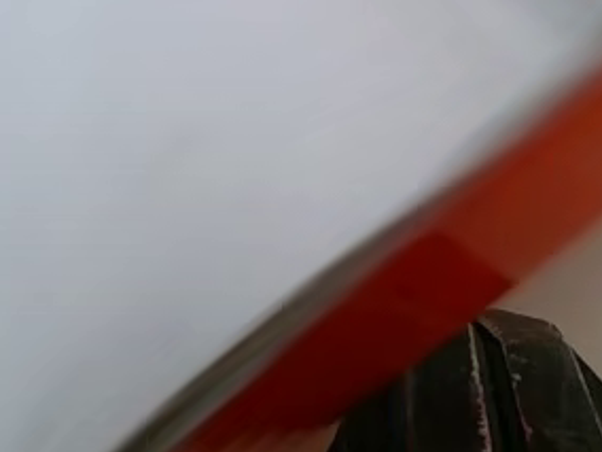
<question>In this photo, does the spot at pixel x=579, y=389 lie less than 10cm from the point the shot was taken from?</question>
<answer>Yep</answer>
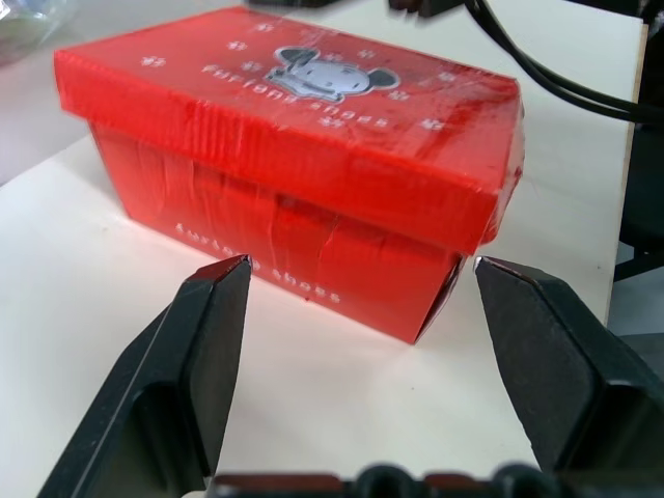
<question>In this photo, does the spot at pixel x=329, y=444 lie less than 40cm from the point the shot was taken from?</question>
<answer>Yep</answer>
